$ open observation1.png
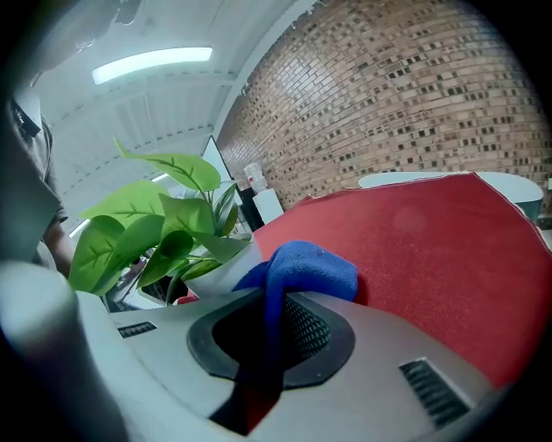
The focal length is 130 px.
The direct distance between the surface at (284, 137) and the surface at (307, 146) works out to 0.41m.
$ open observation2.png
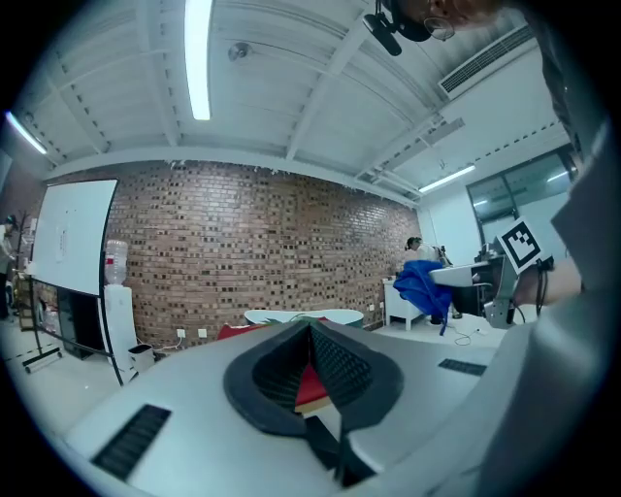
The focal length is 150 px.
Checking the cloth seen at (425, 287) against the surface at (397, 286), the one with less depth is the cloth seen at (425, 287).
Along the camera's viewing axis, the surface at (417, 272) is 0.25m out.
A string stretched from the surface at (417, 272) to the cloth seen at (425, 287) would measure 0.03m.
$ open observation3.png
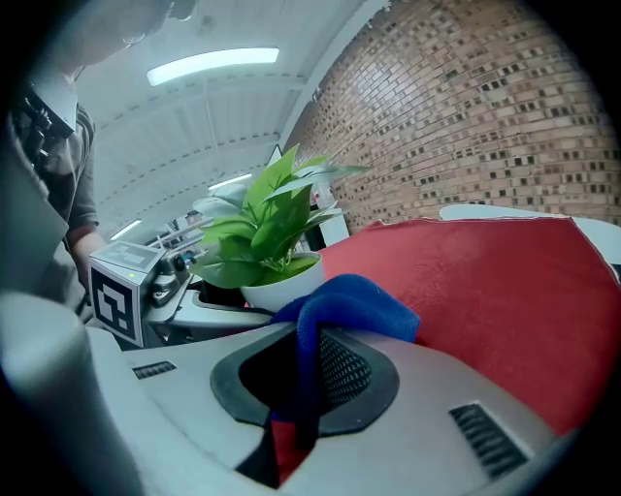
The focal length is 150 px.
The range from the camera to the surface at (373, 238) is 0.48m.
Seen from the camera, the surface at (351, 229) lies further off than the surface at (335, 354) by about 2.26m.
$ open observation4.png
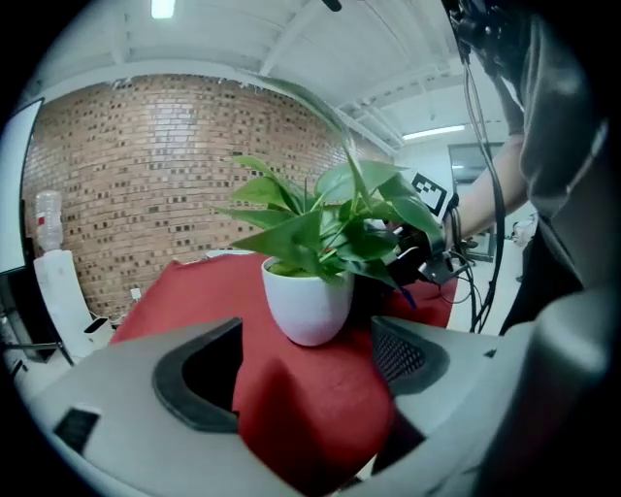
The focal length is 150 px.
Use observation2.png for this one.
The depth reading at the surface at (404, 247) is 3.36m.
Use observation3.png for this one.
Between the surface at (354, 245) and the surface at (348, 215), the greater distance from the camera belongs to the surface at (348, 215).
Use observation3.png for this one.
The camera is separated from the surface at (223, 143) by 2.80m.
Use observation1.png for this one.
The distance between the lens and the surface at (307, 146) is 1.51m.
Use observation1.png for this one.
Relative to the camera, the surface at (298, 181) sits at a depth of 1.91m.
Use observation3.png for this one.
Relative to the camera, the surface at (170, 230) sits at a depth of 4.34m.
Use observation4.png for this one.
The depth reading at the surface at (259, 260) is 0.51m.
